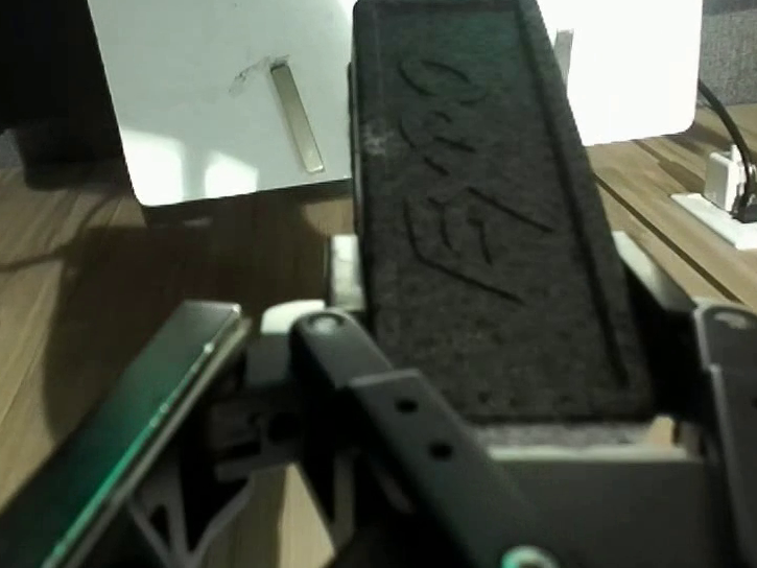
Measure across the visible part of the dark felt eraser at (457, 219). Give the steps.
Real size ≈ 5.0 cm
Opposite edges: (359, 244), (597, 186)
Size in pixels = √((597 − 359)² + (244 − 186)²) = 245 px
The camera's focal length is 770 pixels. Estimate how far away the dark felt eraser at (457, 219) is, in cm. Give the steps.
Distance from the camera = focal length × real size ÷ size in pixels = 770 × 5.0 ÷ 245 = 15.7 cm
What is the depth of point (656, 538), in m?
0.082
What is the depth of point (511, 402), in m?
0.129
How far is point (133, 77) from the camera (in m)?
0.388
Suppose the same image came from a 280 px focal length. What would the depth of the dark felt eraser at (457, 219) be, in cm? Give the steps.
Distance from the camera = focal length × real size ÷ size in pixels = 280 × 5.0 ÷ 245 = 5.7 cm
